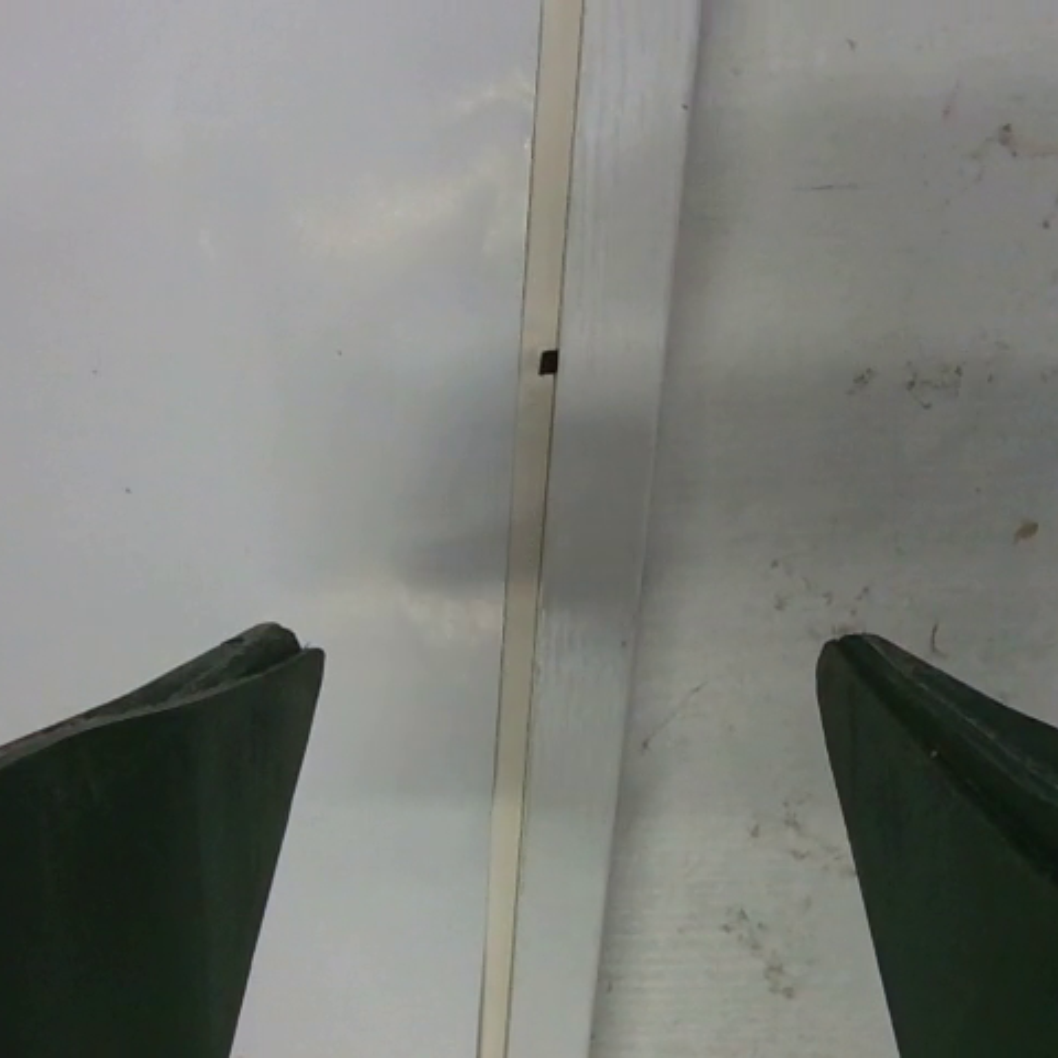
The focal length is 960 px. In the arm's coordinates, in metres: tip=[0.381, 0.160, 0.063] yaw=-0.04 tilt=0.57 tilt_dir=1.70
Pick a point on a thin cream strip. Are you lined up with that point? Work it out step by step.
Thin cream strip: pixel (532, 508)
Going straight down, the gripper lands at: (593, 538)
Error right in the image: about -0.012 m
Error up in the image: about 0.007 m
Image right, in the arm's axes = (cos(yaw), sin(yaw)) = (cos(-0.04), sin(-0.04)) = (0.999, -0.040)
Image up, in the arm's axes = (-sin(yaw), cos(yaw)) = (0.040, 0.999)
Move = error right * image right + error up * image up = -0.012 * (0.999, -0.040) + 0.007 * (0.040, 0.999) = (-0.012, 0.007) m
Goal = tip + move = (0.381, 0.160) + (-0.012, 0.007) = (0.369, 0.167) m
Distance to move = sqrt((-0.012)^2 + 0.007^2) = 0.014 m
Lined up (within 0.02 m)? 0.014 < 0.02, so yes
